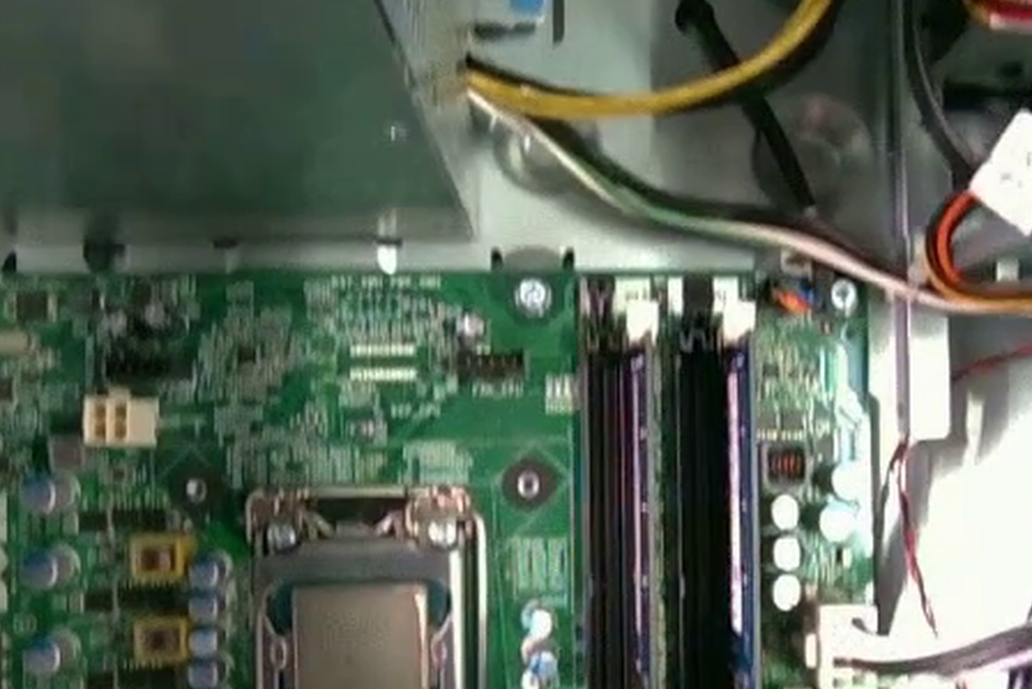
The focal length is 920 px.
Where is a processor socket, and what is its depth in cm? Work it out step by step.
Position in the image: (362, 662)
Edge pixels: (293, 662), (429, 657)
Span in the image = √((429 − 293)² + (662 − 657)²) = 136 px
Actual span ≈ 3.0 cm
Depth = focal length × actual span ÷ span in the image = 920 × 3.0 ÷ 136 = 20.3 cm
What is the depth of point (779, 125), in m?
0.223
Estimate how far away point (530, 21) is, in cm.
22.3
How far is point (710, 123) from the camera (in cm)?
22.5
